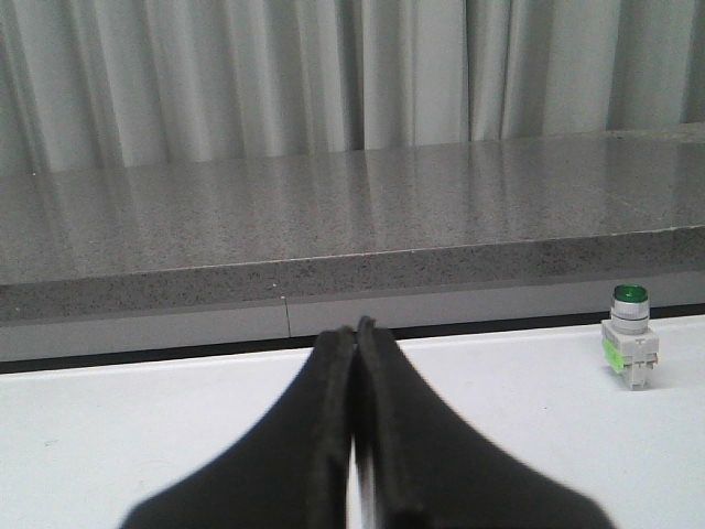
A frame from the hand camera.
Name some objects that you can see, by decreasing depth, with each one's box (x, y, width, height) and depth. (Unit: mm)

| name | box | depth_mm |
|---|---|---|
| gray curtain | [0, 0, 705, 174] | 1092 |
| white bottle with green cap | [601, 284, 58, 105] | 426 |

